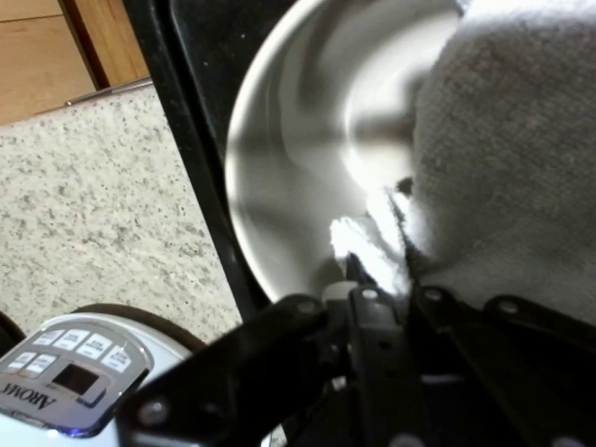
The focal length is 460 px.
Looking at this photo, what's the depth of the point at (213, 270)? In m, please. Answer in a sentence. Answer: In this image, the depth of the point at (213, 270) is roughly 0.369 m.
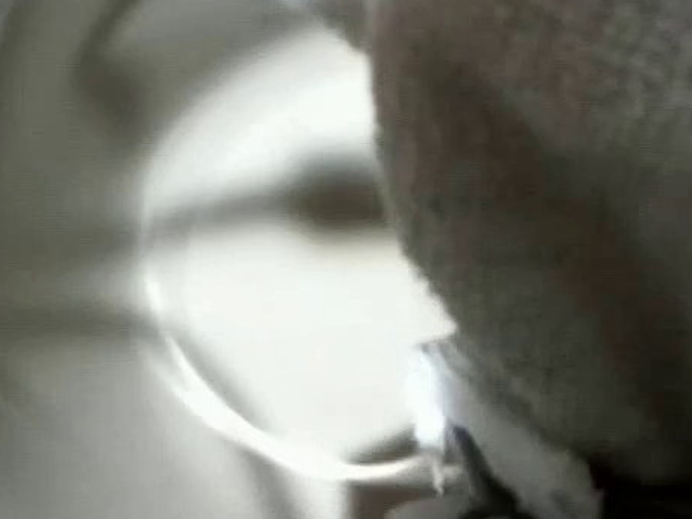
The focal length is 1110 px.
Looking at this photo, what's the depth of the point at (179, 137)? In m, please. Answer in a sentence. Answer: In this image, the depth of the point at (179, 137) is roughly 0.190 m.
